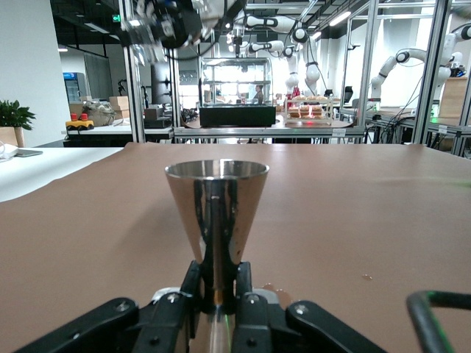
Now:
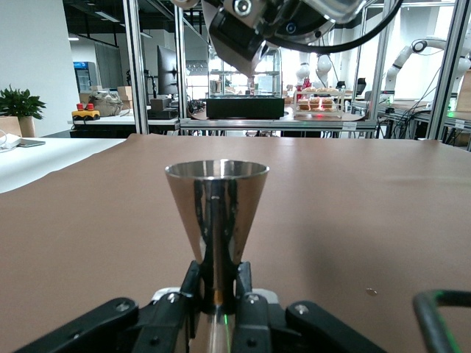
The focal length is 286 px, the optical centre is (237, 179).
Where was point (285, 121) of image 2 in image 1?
[277, 129]
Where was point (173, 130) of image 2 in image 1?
[166, 139]
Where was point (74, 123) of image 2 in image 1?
[68, 133]
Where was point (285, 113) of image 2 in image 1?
[277, 121]
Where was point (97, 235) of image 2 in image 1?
[108, 236]
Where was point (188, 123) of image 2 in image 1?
[181, 131]
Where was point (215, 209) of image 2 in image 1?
moved
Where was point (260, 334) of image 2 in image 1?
on the gripper
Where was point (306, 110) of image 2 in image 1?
[297, 118]
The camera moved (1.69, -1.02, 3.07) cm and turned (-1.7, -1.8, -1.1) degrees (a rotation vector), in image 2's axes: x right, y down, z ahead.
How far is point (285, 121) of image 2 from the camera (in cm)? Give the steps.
Same point in image 1: (277, 129)
Lens distortion: small
Corrected for the turn = (277, 129) rotated by (1.7, 1.8, 1.1) degrees = (288, 121)
Parallax in x = 288 - 285 = 3 px, too small to triangulate
Depth by eye ≈ 171.9 cm
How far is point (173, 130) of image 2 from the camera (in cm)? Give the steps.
Same point in image 1: (166, 139)
Lens distortion: small
Corrected for the turn = (166, 139) rotated by (1.7, 1.8, 1.1) degrees = (176, 129)
Parallax in x = 176 - 173 = 3 px, too small to triangulate
Depth by eye ≈ 176.2 cm
